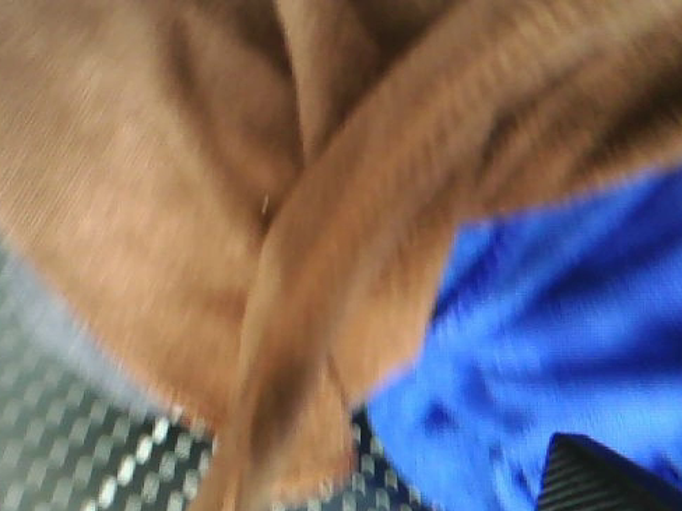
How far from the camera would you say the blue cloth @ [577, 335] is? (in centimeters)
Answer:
17.1
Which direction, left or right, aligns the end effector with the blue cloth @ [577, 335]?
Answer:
right
